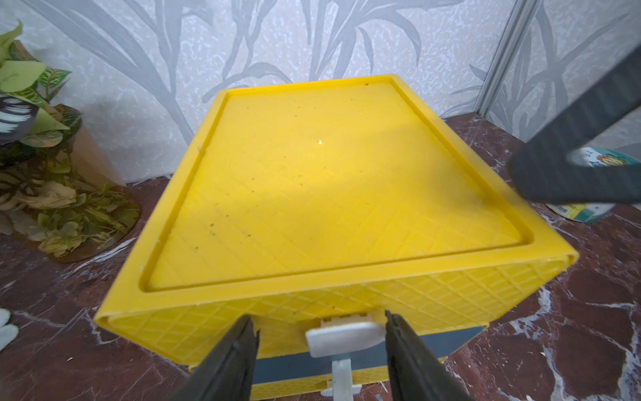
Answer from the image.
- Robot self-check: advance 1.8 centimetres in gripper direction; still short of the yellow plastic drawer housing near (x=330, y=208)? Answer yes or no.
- Yes.
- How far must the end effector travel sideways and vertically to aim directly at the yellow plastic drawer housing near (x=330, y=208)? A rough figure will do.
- 1 centimetre right / 3 centimetres up.
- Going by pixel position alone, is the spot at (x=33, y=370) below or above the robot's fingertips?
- The spot at (x=33, y=370) appears below the robot's fingertips in the image.
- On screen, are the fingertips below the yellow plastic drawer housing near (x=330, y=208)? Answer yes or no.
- Yes.
